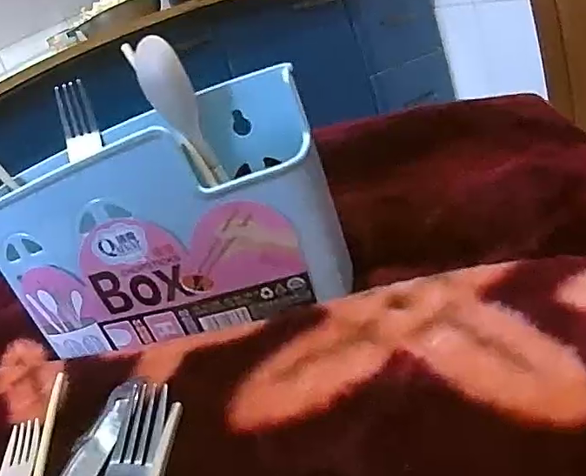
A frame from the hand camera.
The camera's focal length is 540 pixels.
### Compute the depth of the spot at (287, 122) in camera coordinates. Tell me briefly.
Measured from the camera, the spot at (287, 122) is 272 mm away.

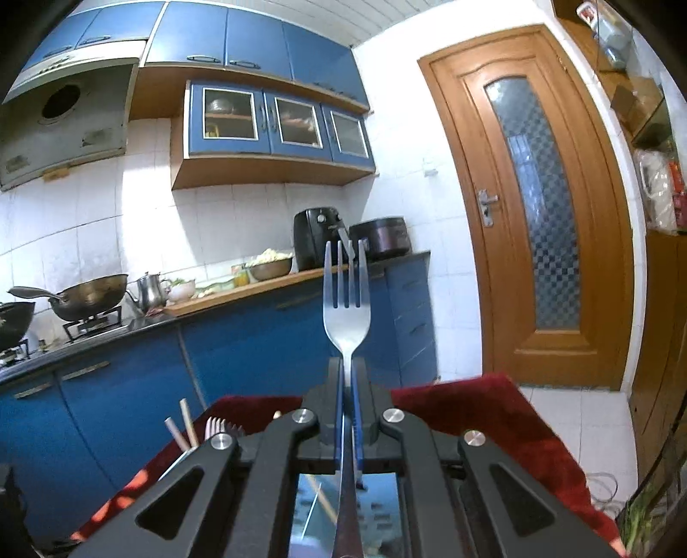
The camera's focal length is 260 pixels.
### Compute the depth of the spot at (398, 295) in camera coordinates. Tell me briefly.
Measured from the camera, the spot at (398, 295) is 1205 mm away.

